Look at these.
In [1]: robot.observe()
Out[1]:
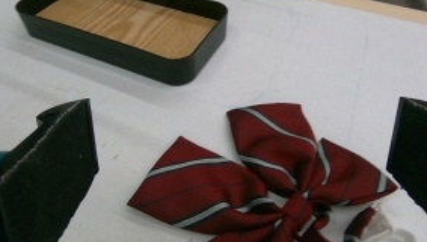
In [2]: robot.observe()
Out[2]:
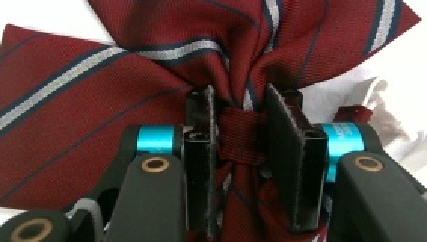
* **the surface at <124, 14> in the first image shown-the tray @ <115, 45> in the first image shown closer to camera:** tray @ <115, 45> in the first image shown
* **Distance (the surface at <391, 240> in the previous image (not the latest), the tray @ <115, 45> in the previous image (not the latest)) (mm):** 244
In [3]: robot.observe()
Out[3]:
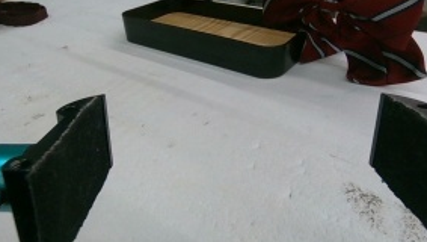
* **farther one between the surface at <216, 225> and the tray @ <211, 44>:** tray @ <211, 44>
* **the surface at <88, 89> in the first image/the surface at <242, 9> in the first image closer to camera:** surface at <88, 89> in the first image
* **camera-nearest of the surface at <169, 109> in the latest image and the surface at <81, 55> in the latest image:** surface at <169, 109> in the latest image
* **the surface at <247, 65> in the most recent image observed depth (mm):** 286
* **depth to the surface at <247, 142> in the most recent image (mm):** 214
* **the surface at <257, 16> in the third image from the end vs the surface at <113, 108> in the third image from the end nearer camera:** surface at <113, 108> in the third image from the end
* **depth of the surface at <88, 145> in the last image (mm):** 84
